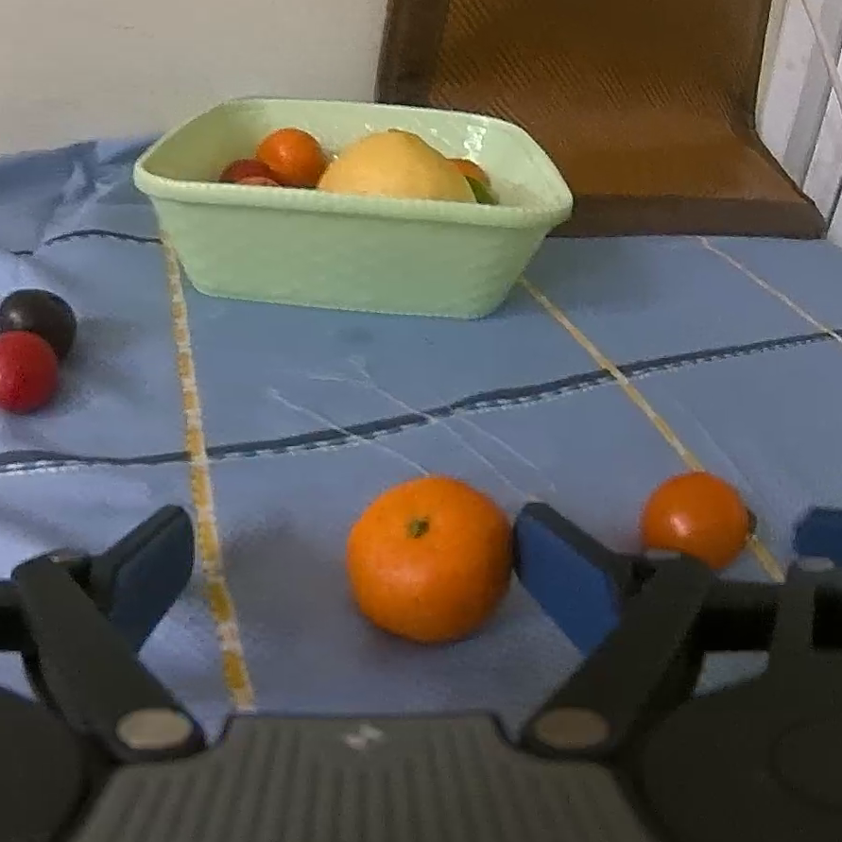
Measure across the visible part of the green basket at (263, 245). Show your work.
Real span ≈ 15.3 cm
Edge pixels: (138, 187), (557, 224)
Apparent span = √((557 - 138)² + (224 - 187)²) = 421 px
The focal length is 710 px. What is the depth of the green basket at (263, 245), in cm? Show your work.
Depth = focal length × real span / apparent span = 710 × 15.3 / 421 = 25.8 cm
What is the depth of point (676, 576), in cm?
9.1
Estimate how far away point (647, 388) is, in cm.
25.0
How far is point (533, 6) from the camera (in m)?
0.425
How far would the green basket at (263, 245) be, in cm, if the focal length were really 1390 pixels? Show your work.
Depth = focal length × real span / apparent span = 1390 × 15.3 / 421 = 50.5 cm
